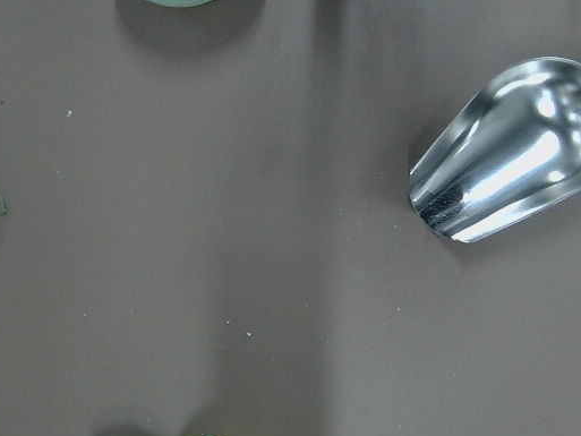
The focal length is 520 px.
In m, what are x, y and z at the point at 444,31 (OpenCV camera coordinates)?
(0.122, -0.148, 0.414)

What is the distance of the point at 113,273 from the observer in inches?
17.13

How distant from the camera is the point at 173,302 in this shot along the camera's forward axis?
0.426 m

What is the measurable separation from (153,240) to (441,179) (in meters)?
0.234

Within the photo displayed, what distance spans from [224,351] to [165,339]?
1.97 inches

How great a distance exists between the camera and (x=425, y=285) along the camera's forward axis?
0.402 meters

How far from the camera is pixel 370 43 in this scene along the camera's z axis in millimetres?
421

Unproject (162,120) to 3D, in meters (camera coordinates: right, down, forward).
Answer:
(-0.109, -0.083, 0.440)

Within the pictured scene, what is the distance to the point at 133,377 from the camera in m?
0.426

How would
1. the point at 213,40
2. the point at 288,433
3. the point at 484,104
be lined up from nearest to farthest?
1. the point at 484,104
2. the point at 288,433
3. the point at 213,40

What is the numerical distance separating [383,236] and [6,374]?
0.337m

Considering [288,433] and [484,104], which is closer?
[484,104]

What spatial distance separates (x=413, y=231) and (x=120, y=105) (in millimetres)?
267

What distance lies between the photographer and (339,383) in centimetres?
40.5

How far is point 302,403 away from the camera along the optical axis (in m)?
0.407

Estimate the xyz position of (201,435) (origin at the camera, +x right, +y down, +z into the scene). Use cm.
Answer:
(-7.1, 17.1, 41.5)

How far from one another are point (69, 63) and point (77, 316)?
0.724 ft

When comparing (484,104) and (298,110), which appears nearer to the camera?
(484,104)

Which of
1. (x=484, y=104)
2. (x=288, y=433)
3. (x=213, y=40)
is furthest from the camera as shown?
(x=213, y=40)

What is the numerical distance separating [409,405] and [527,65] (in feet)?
0.859

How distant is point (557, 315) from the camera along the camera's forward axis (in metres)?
0.388

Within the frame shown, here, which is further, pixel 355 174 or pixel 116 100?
pixel 116 100

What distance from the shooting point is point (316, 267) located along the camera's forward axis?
413 mm
